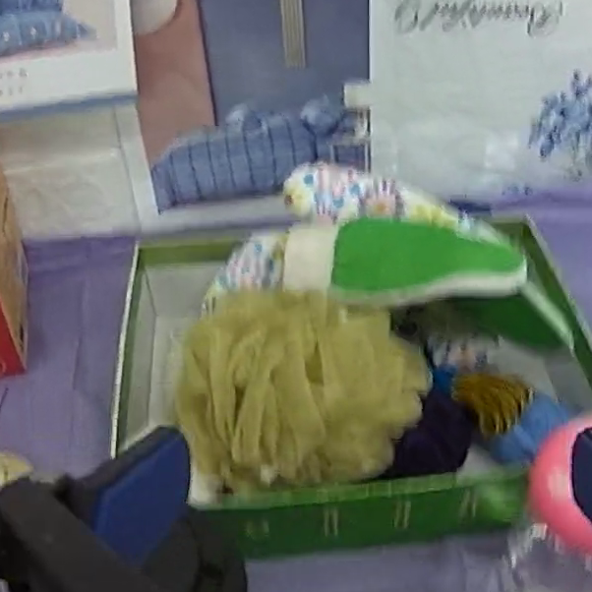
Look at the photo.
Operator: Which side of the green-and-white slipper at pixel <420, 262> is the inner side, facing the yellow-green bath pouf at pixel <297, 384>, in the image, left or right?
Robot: left
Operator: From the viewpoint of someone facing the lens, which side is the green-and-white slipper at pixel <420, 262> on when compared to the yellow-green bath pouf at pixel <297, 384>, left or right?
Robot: left
